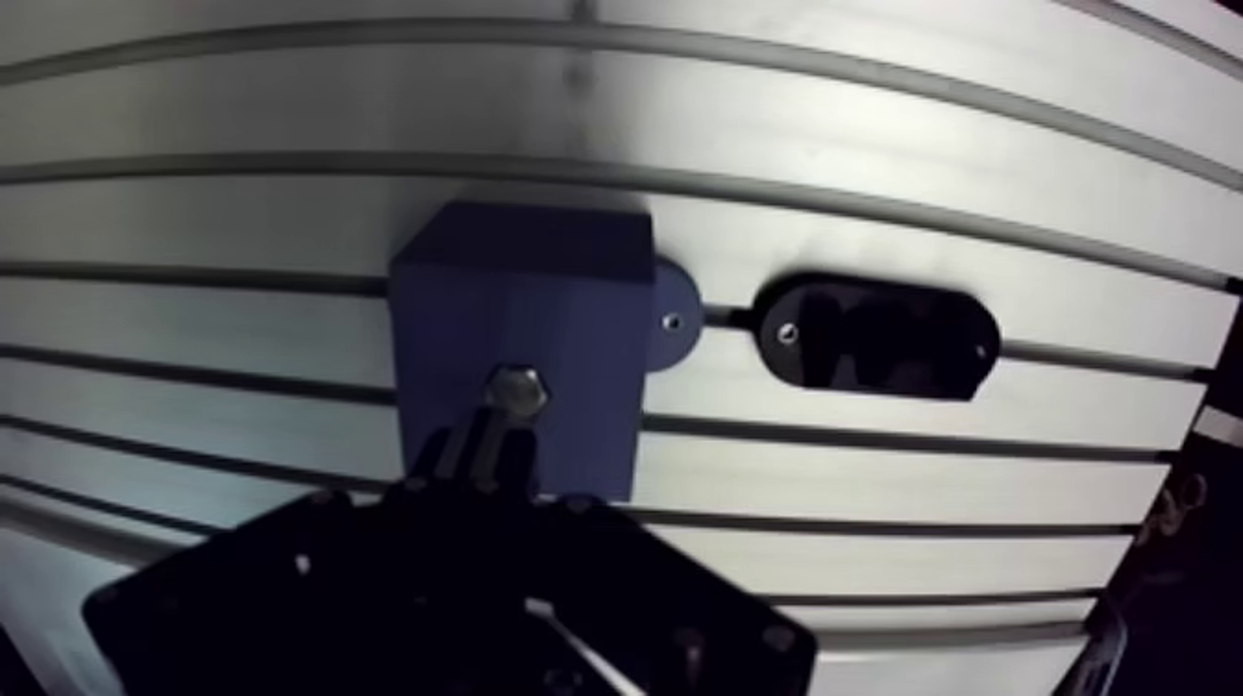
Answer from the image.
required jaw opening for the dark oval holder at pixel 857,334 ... 4.1 cm
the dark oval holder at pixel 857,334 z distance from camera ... 25.3 cm
